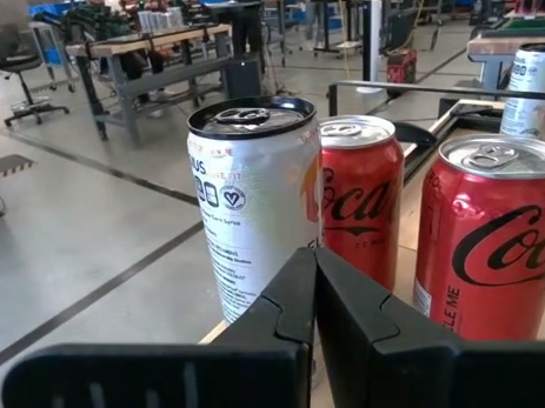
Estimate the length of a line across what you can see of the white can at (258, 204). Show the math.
Physical size ≈ 5.3 cm
Edge pixels: (202, 217), (322, 191)
Size in pixels = sqrt((322 - 202)^2 + (217 - 191)^2) = 123 px
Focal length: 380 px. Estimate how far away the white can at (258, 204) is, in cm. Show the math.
Depth = focal length * physical size / size in pixels = 380 * 5.3 / 123 = 16.4 cm
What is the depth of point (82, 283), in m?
1.765
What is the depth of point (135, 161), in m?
3.051
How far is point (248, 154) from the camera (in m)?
0.141
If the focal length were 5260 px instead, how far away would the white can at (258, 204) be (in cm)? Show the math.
Depth = focal length * physical size / size in pixels = 5260 * 5.3 / 123 = 226.7 cm
